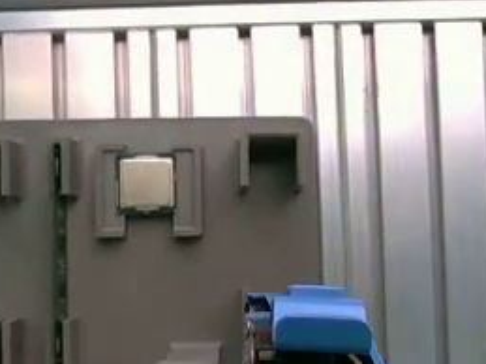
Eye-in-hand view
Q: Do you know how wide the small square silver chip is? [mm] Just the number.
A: 33
